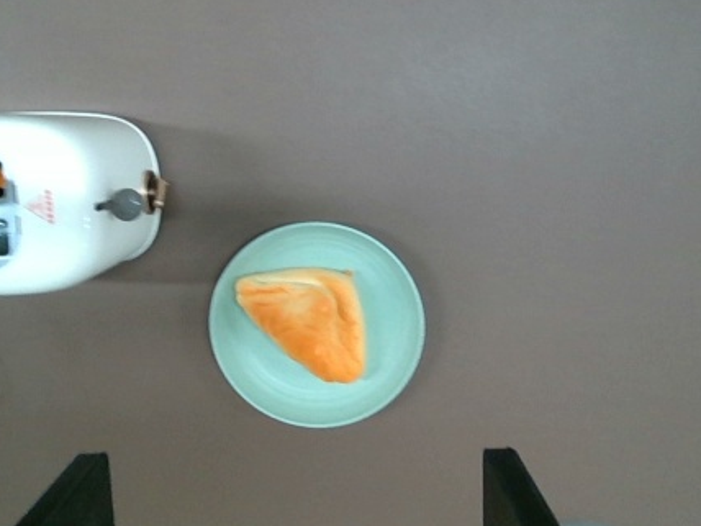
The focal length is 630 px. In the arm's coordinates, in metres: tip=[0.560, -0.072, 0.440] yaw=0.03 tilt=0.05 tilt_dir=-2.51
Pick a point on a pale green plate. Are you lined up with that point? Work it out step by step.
Pale green plate: pixel (395, 326)
Spot straight below the gripper: (353, 212)
Offset right in the picture: about 0.038 m
Offset up in the picture: about -0.108 m
Picture right, in the arm's axes = (cos(yaw), sin(yaw)) = (cos(0.03), sin(0.03)) = (1.000, 0.030)
Picture up, in the arm's axes = (-sin(yaw), cos(yaw)) = (-0.030, 1.000)
Move = offset right * picture right + offset up * picture up = 0.038 * (1.000, 0.030) + (-0.108) * (-0.030, 1.000) = (0.041, -0.107) m
Target = tip + move = (0.560, -0.072) + (0.041, -0.107) = (0.601, -0.179) m
Distance to move = sqrt(0.041^2 + (-0.107)^2) = 0.115 m
Lined up (within 0.02 m)? 0.115 >= 0.02, so no
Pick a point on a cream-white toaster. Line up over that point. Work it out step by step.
Cream-white toaster: pixel (72, 244)
Spot straight below the gripper: (353, 212)
Offset right in the picture: about -0.192 m
Offset up in the picture: about 0.002 m
Picture right, in the arm's axes = (cos(yaw), sin(yaw)) = (cos(0.03), sin(0.03)) = (1.000, 0.030)
Picture up, in the arm's axes = (-sin(yaw), cos(yaw)) = (-0.030, 1.000)
Move = offset right * picture right + offset up * picture up = -0.192 * (1.000, 0.030) + 0.002 * (-0.030, 1.000) = (-0.192, -0.004) m
Target = tip + move = (0.560, -0.072) + (-0.192, -0.004) = (0.368, -0.076) m
Distance to move = sqrt((-0.192)^2 + (-0.004)^2) = 0.192 m
Lined up already (within 0.02 m)? 0.192 >= 0.02, so no
